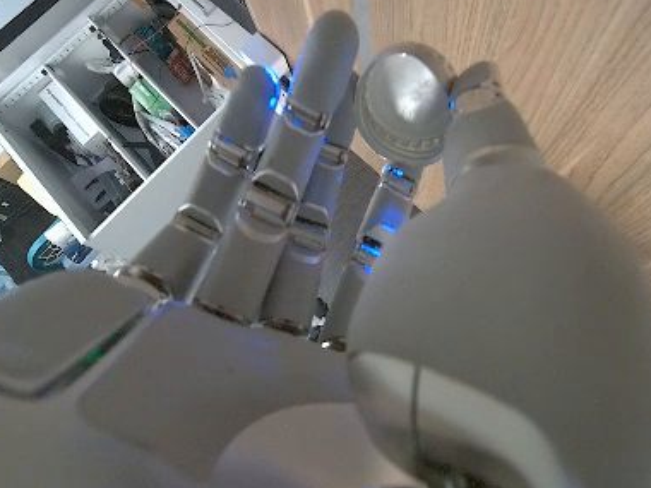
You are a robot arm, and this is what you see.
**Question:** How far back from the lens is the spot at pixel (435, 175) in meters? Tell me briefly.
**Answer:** I'd estimate 0.53 meters.

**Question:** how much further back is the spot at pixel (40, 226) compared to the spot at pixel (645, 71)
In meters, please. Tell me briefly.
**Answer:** Roughly 1.70 meters farther from the camera.

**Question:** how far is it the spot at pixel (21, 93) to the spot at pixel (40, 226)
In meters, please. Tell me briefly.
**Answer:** Estimated: 0.60 meters.

